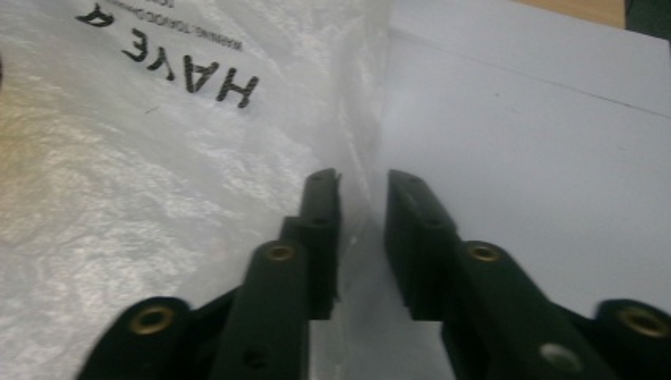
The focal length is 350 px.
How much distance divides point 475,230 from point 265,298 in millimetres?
83

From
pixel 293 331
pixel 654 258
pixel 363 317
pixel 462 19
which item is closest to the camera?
pixel 293 331

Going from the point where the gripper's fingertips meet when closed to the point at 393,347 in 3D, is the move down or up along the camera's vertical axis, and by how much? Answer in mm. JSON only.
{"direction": "down", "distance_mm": 40}

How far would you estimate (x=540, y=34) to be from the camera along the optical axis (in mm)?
168

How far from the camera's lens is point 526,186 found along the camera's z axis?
12.7 centimetres

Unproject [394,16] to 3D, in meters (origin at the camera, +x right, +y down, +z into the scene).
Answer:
(0.029, -0.083, 0.165)

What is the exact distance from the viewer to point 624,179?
0.433 ft

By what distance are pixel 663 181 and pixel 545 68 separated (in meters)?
0.065

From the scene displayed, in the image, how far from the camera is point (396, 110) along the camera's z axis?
5.23 inches

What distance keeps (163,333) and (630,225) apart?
0.494 feet

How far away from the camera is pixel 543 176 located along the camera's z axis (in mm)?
129

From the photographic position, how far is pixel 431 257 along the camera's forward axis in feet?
0.246

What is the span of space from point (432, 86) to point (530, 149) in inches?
1.84

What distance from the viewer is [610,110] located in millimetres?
147

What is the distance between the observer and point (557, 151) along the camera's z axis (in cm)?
13.5

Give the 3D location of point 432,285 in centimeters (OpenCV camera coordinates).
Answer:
(2.2, 2.1, 7.6)

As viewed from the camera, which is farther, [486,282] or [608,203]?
[608,203]

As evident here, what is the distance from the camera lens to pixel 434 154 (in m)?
0.130

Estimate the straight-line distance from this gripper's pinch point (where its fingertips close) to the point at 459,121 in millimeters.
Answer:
60

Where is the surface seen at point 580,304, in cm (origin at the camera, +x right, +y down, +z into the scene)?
(7.7, 3.6, 10.7)

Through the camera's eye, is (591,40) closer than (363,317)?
No

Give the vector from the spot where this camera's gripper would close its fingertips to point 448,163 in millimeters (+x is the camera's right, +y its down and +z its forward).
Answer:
(34, -16, 16)

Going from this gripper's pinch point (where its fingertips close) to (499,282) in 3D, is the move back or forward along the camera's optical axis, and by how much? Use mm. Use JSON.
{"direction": "back", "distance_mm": 49}

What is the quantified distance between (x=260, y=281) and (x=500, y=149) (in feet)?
0.359

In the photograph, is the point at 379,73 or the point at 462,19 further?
the point at 462,19

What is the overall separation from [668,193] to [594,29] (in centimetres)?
9.3

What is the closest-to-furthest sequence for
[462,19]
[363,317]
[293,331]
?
[293,331]
[363,317]
[462,19]
